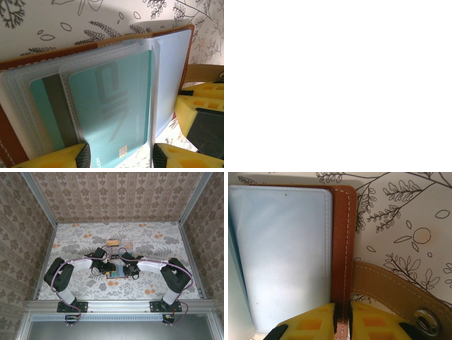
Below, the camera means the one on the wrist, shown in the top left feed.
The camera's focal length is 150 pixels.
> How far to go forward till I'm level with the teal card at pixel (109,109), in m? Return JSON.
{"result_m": 0.007}
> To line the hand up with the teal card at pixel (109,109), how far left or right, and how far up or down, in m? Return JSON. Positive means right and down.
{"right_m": -0.007, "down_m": -0.024}
